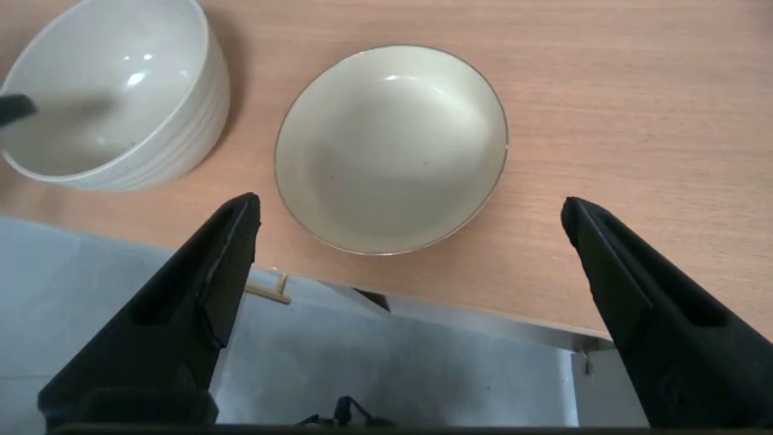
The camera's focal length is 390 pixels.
Looking at the shallow bowl seen at x=393, y=144, how wide is it? Use a full sentence.
In reality, the shallow bowl seen at x=393, y=144 is 14.3 cm wide.

Give me the range from the camera to the shallow bowl seen at x=393, y=144. Use a full sentence.
The scene depth at the shallow bowl seen at x=393, y=144 is 25.4 cm.

How far is the ribbed bowl seen at x=115, y=90 from me, looking through this camera? Use a full sentence.
In this image, the depth of the ribbed bowl seen at x=115, y=90 is roughly 28.8 cm.

